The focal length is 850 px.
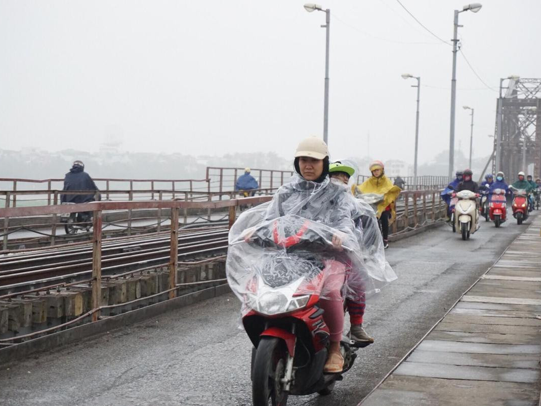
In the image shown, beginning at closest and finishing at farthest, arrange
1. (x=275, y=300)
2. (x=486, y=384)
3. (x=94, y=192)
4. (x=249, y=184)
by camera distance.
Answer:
(x=275, y=300) < (x=486, y=384) < (x=94, y=192) < (x=249, y=184)

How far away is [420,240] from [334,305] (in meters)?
15.7

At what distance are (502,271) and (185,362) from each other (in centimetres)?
708

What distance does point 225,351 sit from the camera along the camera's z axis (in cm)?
733

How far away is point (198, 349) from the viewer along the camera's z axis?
291 inches

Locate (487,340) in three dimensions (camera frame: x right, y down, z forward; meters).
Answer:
(1.86, 1.19, 7.33)

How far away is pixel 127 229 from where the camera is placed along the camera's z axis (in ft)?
55.7

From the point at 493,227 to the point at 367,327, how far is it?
19.1 m

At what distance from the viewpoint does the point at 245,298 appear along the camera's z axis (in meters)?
5.05

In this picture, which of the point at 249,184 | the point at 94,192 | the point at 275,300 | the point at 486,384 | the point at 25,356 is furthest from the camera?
the point at 249,184

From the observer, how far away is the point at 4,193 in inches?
723

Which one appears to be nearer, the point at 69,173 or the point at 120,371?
the point at 120,371

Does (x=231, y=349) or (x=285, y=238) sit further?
(x=231, y=349)

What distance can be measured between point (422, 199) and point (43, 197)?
10.6 meters

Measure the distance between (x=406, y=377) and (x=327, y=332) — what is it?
3.78 feet

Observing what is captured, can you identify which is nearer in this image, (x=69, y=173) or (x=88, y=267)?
(x=88, y=267)

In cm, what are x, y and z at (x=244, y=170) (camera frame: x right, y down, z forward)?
(-110, -136, 3561)

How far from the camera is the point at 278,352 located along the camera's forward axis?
4.85 m

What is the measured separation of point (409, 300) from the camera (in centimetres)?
1039

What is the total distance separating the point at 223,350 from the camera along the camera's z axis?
735 centimetres

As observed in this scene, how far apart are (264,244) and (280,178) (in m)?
37.0

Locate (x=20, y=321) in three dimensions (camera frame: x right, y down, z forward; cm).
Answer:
(-218, 103, 747)

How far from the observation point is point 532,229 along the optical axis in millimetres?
24878
